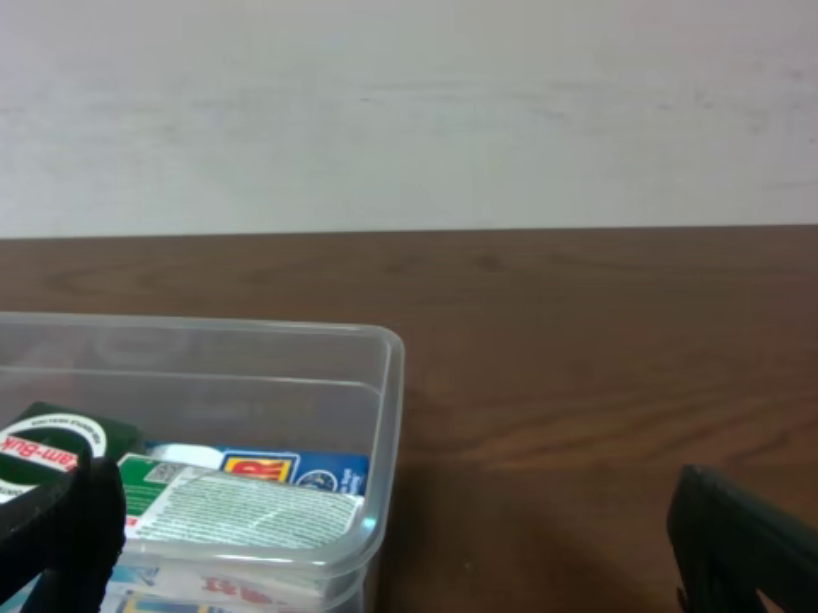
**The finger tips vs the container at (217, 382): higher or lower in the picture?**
Lower.

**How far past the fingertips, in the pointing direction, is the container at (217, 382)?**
188 millimetres.

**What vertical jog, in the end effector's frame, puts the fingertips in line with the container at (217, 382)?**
95 millimetres down.

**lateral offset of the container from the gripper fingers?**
100 millimetres to the left.

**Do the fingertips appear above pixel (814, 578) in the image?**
Yes.

